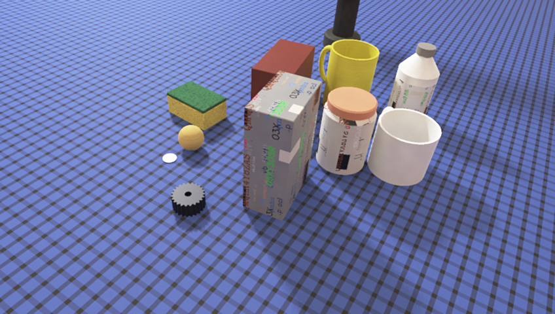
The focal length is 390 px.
<question>What is the depth value of the gear at (188,199) in centimeters? Digits only.</question>
<answer>51.3</answer>
<question>What is the depth value of the mug at (398,153) in centimeters? Digits only.</question>
<answer>55.9</answer>
<question>What is the depth value of the jar at (346,130) in centimeters? Digits only.</question>
<answer>54.3</answer>
<question>What is the depth value of the spot at (358,72) in centimeters? Digits only.</question>
<answer>67.5</answer>
<question>What is the depth value of the spot at (308,160) in centimeters? Digits only.</question>
<answer>56.6</answer>
<question>What is the depth value of the spot at (429,211) in centimeters? Digits only.</question>
<answer>55.5</answer>
<question>Am I right that the spot at (173,156) is closer to the camera than the spot at (487,113), or not? (Y/N)</question>
<answer>Y</answer>
